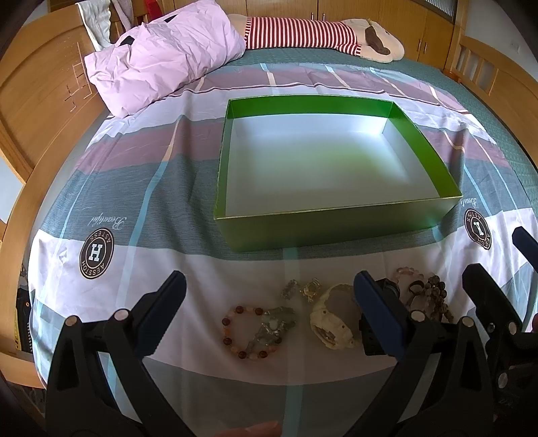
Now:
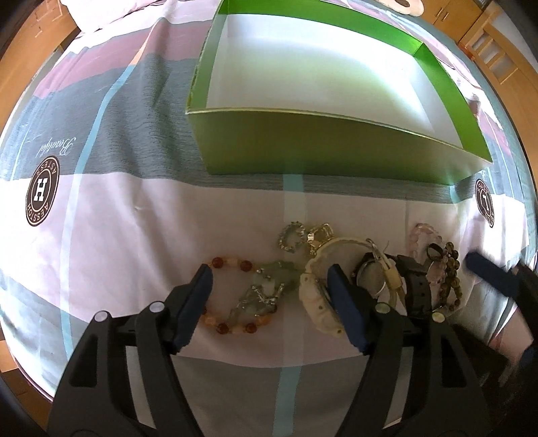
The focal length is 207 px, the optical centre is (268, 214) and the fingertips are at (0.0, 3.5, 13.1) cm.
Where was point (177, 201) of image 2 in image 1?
[211, 270]
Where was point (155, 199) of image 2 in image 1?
[196, 269]
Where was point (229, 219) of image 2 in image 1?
[247, 281]
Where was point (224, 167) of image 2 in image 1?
[243, 247]
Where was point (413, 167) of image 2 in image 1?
[390, 224]
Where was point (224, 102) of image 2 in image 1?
[238, 199]
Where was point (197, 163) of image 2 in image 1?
[223, 244]
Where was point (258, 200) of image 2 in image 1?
[267, 267]
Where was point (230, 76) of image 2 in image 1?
[241, 175]
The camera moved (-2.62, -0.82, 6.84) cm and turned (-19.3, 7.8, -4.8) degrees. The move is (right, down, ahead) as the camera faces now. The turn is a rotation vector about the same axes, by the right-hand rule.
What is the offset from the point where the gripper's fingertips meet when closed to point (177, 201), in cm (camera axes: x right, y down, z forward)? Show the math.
In image 1: (211, 270)
Lens distortion: small
Corrected for the turn = (211, 270) rotated by (19.3, -7.8, 4.8) degrees = (180, 194)
Shift in y = 194 − 201 = -7 px, too small to triangulate
Depth by eye ≈ 13.9 cm
Right of the camera ≈ -6.6 cm
Down from the camera ≈ -0.9 cm
Offset = (right, down, depth) − fingertips = (-6.6, -0.9, 13.9) − (0.0, 3.5, 13.1) = (-6.6, -4.4, 0.8) cm
If I closed now, would that point be between the fingertips? no
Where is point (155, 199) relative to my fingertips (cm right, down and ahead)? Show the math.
In image 1: (196, 269)
Lens distortion: too large to triangulate
Depth by eye ≈ 13.7 cm
Right of the camera ≈ -8.4 cm
Down from the camera ≈ -1.1 cm
Offset = (right, down, depth) − fingertips = (-8.4, -1.1, 13.7) − (0.0, 3.5, 13.1) = (-8.4, -4.6, 0.6) cm
If I closed now, would that point be between the fingertips? no
